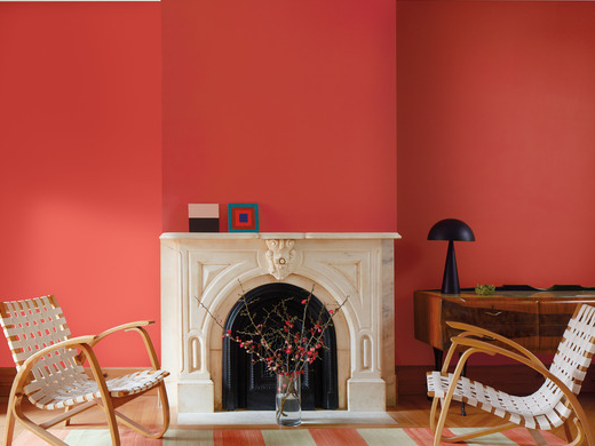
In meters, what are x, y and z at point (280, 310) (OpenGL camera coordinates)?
(-0.12, -0.63, -4.32)

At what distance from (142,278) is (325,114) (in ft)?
6.31

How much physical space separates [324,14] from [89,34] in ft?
6.14

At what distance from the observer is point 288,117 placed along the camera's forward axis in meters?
4.35

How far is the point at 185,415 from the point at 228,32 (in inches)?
106

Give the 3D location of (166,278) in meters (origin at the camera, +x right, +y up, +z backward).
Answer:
(-0.94, -0.40, -4.30)

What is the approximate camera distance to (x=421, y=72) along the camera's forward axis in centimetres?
482

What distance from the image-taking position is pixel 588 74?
488 cm

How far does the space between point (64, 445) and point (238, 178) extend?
2.07 metres

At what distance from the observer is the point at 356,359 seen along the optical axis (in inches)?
168

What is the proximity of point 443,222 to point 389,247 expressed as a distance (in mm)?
424

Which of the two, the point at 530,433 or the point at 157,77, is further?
the point at 157,77

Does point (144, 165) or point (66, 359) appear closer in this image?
point (66, 359)

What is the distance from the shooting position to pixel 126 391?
3.06 metres

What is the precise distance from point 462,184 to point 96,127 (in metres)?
2.93

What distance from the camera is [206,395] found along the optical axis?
13.6 feet

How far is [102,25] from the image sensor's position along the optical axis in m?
4.76

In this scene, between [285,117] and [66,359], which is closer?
[66,359]

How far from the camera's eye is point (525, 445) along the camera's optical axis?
10.9 ft

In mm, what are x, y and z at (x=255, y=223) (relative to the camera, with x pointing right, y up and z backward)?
(-298, -4, -4299)

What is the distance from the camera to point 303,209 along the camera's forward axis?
171 inches
